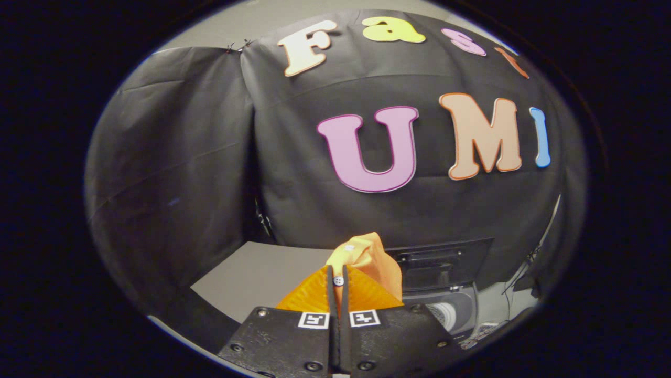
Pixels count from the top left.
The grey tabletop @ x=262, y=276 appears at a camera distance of 346 millimeters.
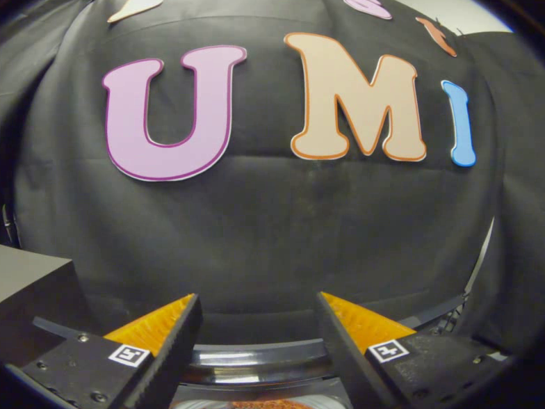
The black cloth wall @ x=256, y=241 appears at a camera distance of 327 millimeters.
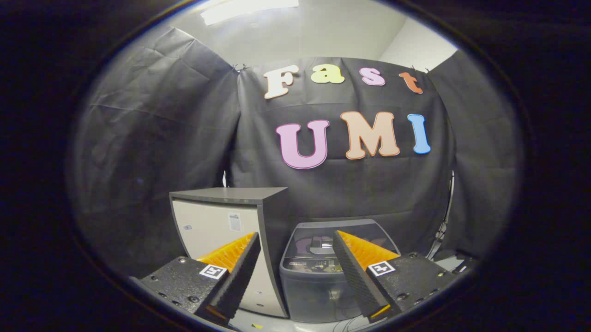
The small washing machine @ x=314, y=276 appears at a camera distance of 321 millimeters.
